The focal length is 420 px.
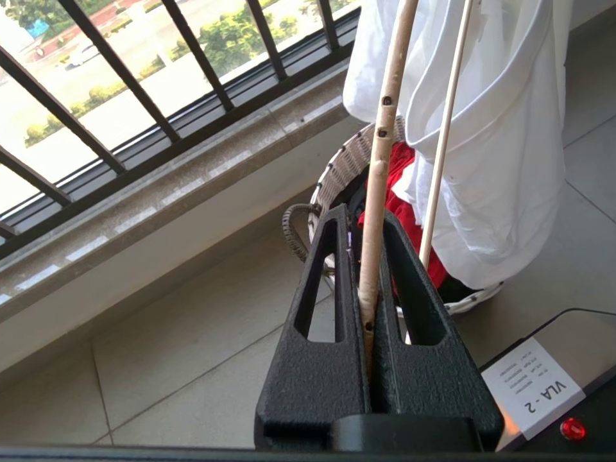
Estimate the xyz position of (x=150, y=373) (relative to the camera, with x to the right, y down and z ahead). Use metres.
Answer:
(-0.405, 0.365, 1.072)

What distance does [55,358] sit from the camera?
3.786 feet

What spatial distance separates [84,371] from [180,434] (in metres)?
0.359

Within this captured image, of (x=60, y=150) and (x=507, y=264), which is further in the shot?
(x=60, y=150)

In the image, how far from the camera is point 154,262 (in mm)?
1051

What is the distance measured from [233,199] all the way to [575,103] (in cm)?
98.2

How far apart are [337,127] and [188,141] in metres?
0.343

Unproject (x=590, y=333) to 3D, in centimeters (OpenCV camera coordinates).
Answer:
(42.8, 15.5, 61.2)

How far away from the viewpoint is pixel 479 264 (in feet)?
1.857

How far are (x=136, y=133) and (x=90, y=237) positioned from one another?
10.13 inches

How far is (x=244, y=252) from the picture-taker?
3.864ft

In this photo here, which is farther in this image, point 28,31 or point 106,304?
point 106,304

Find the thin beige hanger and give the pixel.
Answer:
[383,121]

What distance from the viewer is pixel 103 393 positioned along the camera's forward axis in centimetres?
107.9

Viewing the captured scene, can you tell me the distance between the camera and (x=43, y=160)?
0.923m

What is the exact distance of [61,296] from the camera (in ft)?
3.258

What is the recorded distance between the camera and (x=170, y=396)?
1025mm

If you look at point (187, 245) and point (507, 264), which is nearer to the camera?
point (507, 264)
